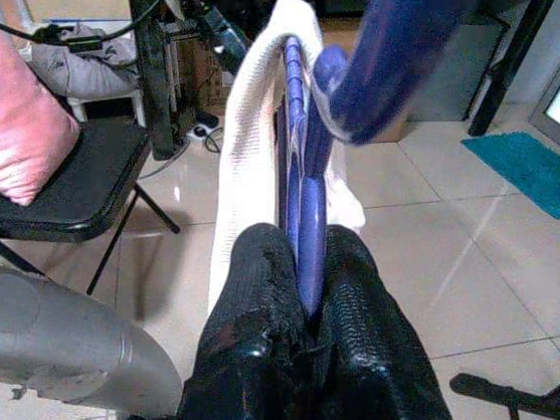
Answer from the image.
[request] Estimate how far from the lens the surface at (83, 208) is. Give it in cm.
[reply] 81.2 centimeters
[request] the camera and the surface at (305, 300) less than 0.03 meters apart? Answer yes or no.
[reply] No
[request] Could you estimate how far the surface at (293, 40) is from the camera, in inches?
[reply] 5.5 inches
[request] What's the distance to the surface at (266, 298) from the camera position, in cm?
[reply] 6.4 centimeters
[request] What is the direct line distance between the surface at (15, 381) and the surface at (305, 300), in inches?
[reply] 14.6 inches
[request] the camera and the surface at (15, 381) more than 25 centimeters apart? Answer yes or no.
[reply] Yes
